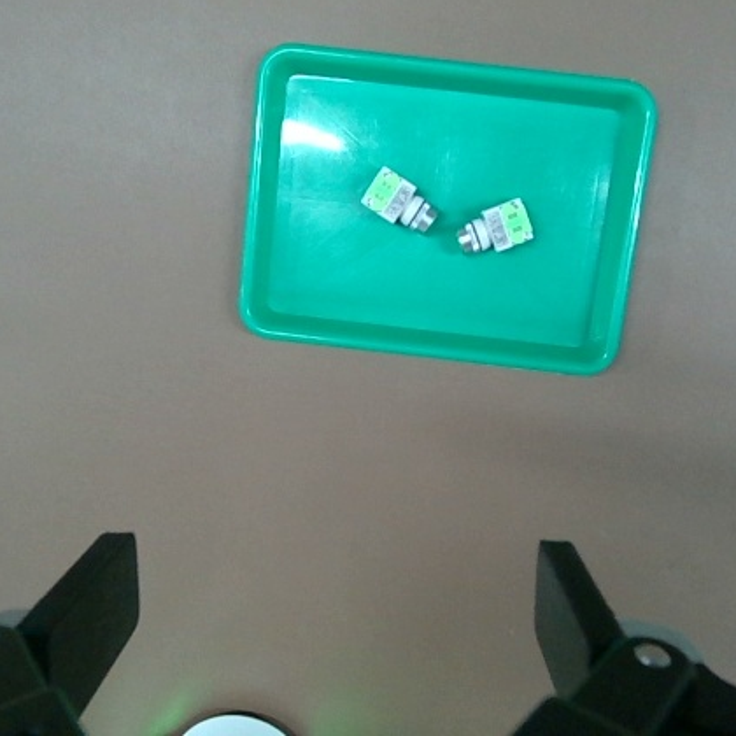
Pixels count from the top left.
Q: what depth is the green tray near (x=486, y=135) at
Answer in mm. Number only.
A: 596
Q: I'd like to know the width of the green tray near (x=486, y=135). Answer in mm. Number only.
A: 336
